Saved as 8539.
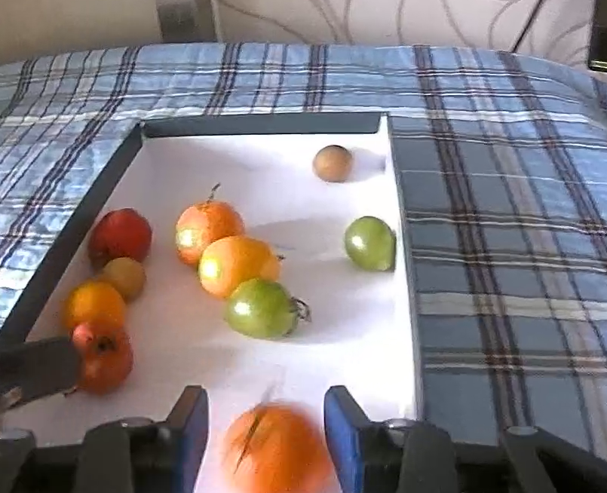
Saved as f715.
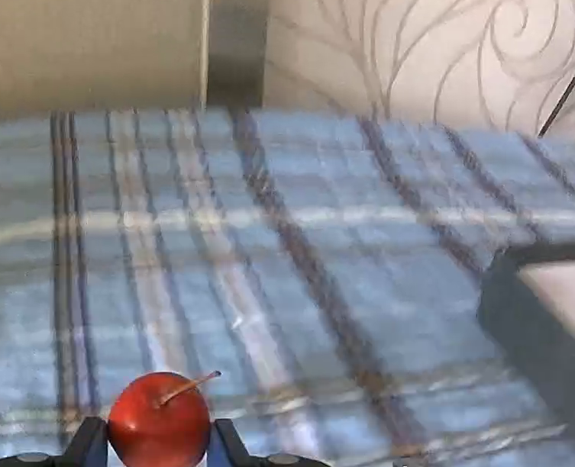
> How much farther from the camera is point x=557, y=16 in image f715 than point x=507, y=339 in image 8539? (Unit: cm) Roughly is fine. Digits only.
38
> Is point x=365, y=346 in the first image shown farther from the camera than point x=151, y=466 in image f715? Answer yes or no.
Yes.
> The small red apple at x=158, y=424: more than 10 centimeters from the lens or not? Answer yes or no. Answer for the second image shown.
Yes.
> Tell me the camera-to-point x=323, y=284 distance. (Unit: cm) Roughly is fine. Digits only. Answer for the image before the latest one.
29
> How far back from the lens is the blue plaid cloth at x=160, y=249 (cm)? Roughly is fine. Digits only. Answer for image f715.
30
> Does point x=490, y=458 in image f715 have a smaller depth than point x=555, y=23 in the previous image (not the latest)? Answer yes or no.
Yes.
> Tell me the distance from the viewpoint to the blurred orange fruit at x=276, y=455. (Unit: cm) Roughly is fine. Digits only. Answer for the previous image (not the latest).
18
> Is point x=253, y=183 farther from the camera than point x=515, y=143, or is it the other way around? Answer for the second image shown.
point x=515, y=143
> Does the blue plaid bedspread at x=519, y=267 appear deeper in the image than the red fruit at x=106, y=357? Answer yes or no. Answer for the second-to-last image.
Yes.
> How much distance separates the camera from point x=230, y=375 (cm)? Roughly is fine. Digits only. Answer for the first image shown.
24
